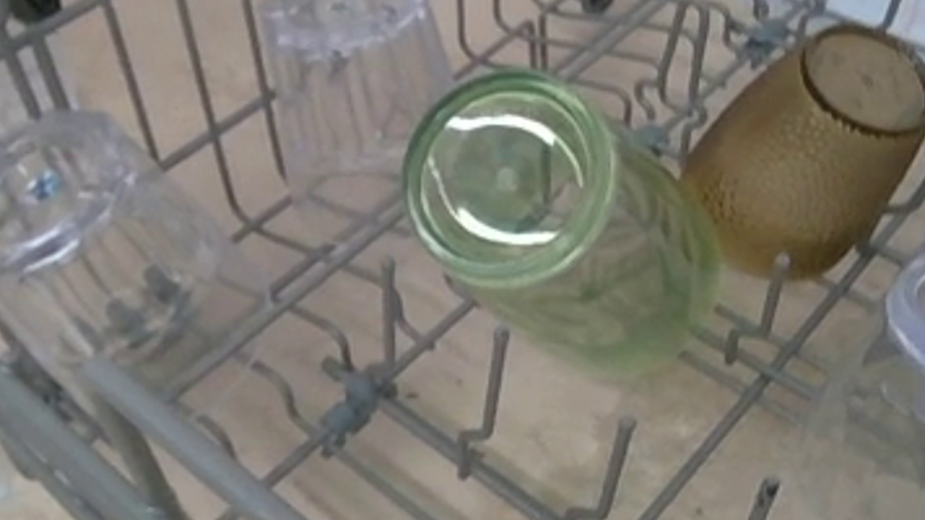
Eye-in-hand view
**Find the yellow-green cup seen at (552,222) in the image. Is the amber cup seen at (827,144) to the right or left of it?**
right

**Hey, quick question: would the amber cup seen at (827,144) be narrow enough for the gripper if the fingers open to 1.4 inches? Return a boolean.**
false

